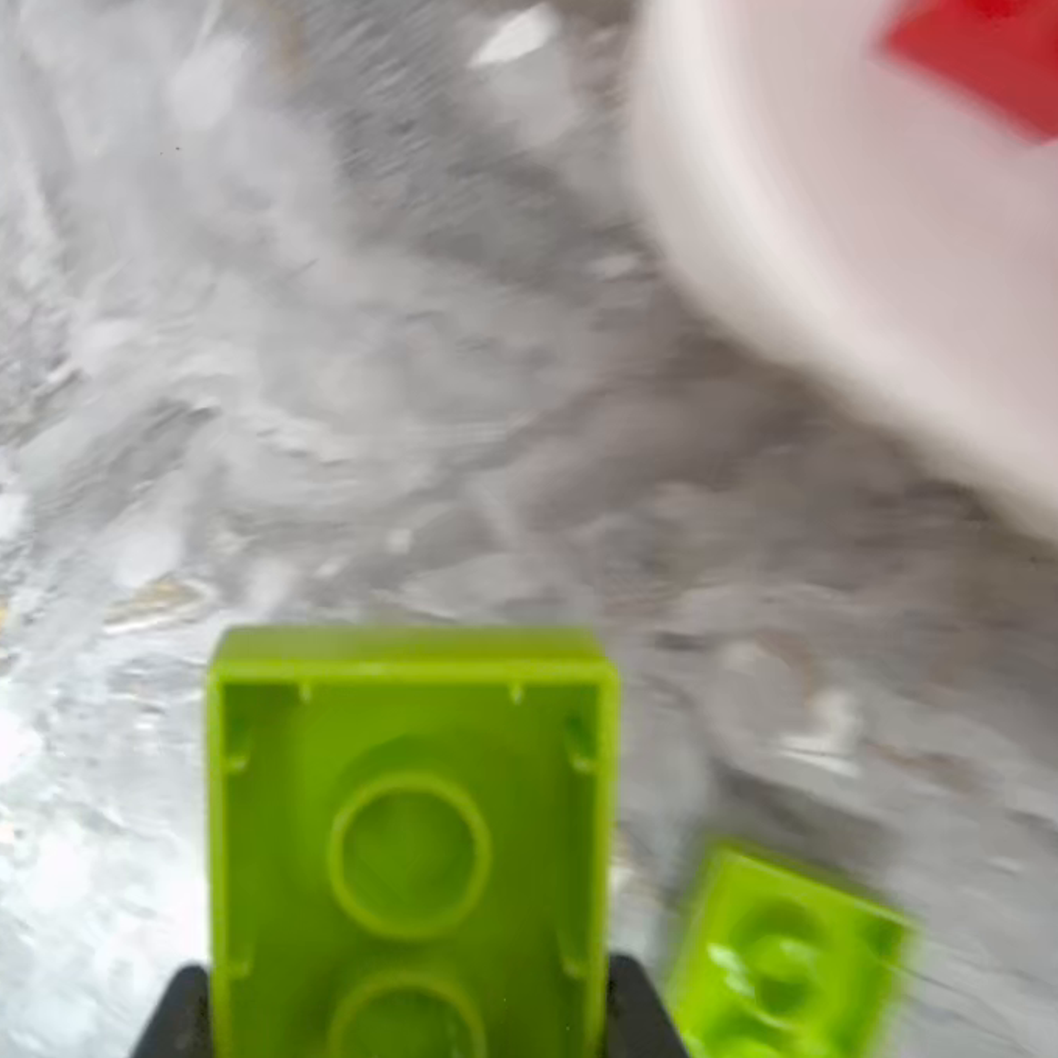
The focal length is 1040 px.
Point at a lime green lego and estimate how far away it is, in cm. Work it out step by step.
Pixel: (409, 760)
Opposite edges: (213, 1003), (602, 1003)
Span in the image = 602 − 213 = 389 px
Actual span ≈ 2.9 cm
Depth = focal length × actual span ÷ span in the image = 1040 × 2.9 ÷ 389 = 7.8 cm
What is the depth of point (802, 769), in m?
0.170
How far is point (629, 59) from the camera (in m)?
0.169
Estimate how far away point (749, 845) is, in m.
0.169
